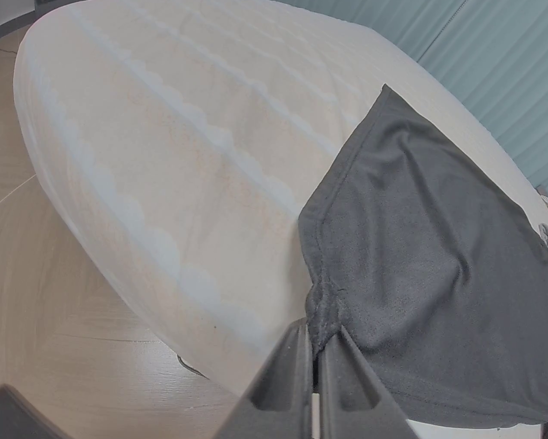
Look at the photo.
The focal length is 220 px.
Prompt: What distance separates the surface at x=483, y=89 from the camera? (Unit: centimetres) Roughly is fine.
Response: I'd estimate 89 cm.

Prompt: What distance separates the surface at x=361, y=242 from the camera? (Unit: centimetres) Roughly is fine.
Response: I'd estimate 14 cm.

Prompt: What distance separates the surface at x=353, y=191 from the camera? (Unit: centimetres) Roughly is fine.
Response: I'd estimate 16 cm.

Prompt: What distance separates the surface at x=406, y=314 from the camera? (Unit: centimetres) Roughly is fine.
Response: I'd estimate 12 cm.

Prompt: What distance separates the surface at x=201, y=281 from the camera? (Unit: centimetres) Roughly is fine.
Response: I'd estimate 11 cm.

